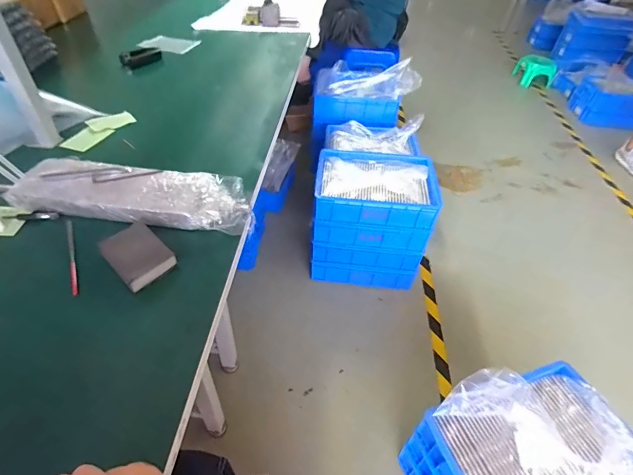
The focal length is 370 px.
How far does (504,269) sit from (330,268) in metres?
0.678

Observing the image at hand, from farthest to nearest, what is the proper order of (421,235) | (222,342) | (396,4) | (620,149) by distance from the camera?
1. (620,149)
2. (396,4)
3. (421,235)
4. (222,342)

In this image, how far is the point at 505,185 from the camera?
6.147ft

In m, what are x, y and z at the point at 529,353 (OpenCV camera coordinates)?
(0.755, 0.416, 1.361)

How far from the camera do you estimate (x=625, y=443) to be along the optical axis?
74.2cm

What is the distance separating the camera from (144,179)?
0.586 meters

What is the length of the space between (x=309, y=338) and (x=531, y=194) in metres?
1.288

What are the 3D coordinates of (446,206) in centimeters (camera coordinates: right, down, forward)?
(57.4, -13.6, 170.6)

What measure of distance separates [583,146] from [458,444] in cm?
192.0

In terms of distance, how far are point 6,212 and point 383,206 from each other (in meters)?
0.936

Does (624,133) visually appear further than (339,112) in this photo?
Yes

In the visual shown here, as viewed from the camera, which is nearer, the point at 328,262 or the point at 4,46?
the point at 4,46

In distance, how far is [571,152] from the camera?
2055 millimetres

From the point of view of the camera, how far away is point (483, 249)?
1.522m

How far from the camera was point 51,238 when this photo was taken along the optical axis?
551mm

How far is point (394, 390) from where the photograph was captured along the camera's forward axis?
1.128m

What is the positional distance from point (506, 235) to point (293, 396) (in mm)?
1081

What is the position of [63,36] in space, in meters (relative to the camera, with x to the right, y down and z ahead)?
(-0.831, -0.658, 1.208)

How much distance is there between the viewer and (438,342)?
1242mm

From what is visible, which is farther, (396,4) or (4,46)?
(396,4)

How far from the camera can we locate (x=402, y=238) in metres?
1.272

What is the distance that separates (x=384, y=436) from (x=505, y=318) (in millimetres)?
687

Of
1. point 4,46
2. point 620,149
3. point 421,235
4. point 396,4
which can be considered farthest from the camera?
point 620,149
